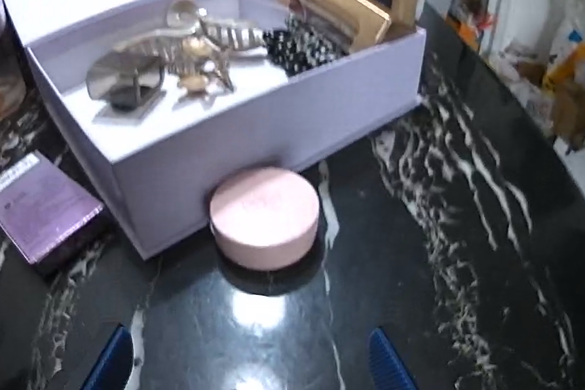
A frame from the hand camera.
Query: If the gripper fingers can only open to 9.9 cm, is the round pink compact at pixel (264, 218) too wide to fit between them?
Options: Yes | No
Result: No
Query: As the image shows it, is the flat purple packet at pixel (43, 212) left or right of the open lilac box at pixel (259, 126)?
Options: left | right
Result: left
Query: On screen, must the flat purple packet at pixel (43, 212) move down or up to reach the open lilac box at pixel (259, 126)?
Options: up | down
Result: up
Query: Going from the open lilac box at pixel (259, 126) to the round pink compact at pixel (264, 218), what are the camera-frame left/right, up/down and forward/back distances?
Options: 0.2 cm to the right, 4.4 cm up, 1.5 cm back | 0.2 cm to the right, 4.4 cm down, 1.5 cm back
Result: 0.2 cm to the right, 4.4 cm down, 1.5 cm back
